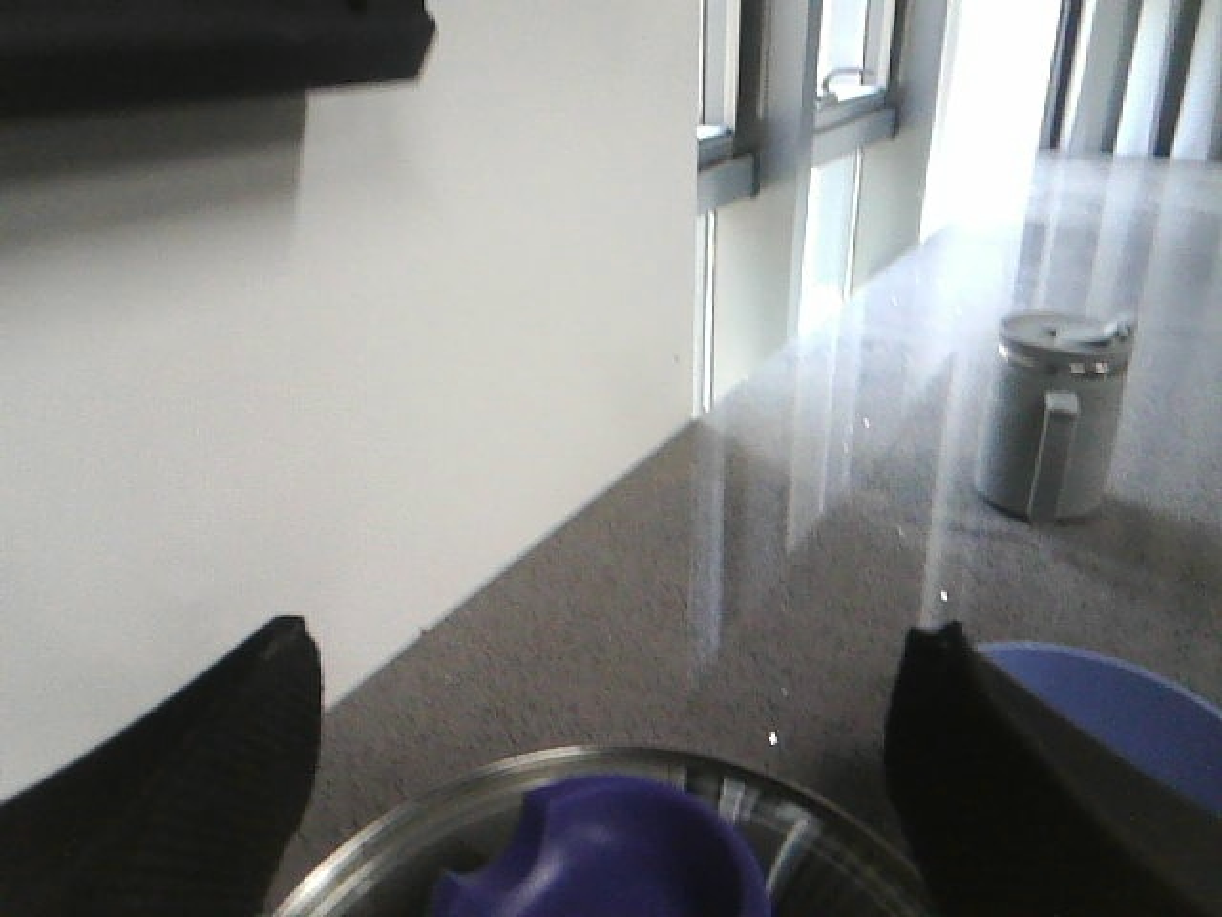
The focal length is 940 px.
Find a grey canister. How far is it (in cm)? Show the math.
Pixel: (1062, 363)
Edge pixels: (1033, 520), (1070, 315)
Size in pixels = √((1070 - 1033)² + (520 - 315)²) = 208 px
Actual size ≈ 14.8 cm
Distance from the camera = focal length · actual size / size in pixels = 940 · 14.8 / 208 = 66.9 cm
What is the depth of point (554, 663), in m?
0.531
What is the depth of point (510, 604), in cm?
58.1
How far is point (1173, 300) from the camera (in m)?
1.127
